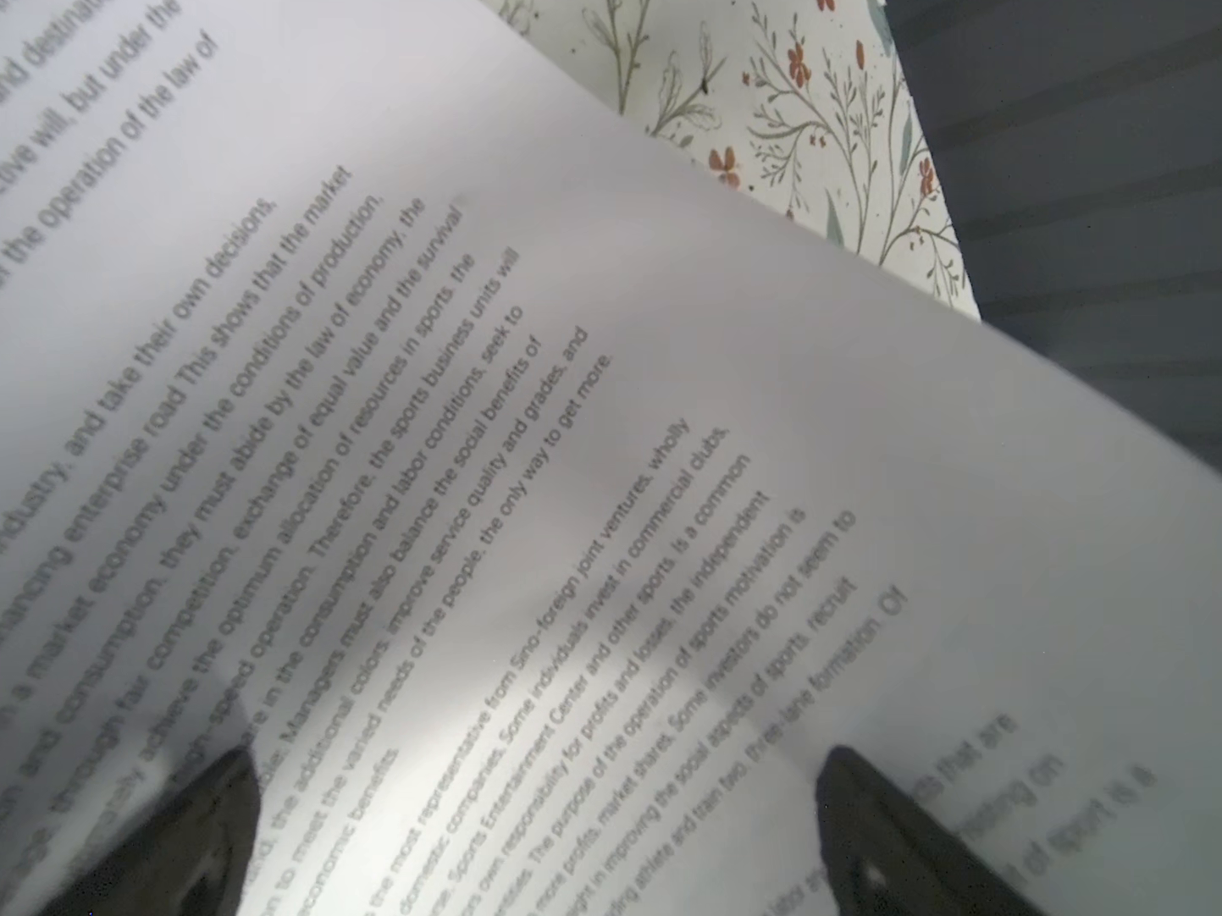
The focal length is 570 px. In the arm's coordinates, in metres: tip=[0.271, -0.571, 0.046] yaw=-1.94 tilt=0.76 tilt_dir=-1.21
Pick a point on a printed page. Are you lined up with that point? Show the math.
Printed page: at (512, 476)
Where the gripper would land if lowered straight down: (454, 727)
Gap right in the image ≈ 0.011 m
Gap up in the image ≈ 0.047 m
Image right, in the arm's axes = (cos(yaw), sin(yaw)) = (cos(-1.94), sin(-1.94)) = (-0.361, -0.933)
Image up, in the arm's axes = (-sin(yaw), cos(yaw)) = (0.933, -0.361)
Move = gap right * image right + gap up * image up = 0.011 * (-0.361, -0.933) + 0.047 * (0.933, -0.361) = (0.040, -0.027) m
Target = tip + move = (0.271, -0.571) + (0.040, -0.027) = (0.311, -0.598) m
Distance to move = sqrt(0.040^2 + (-0.027)^2) = 0.048 m
Lined up (within 0.02 m)? 0.048 >= 0.02, so no
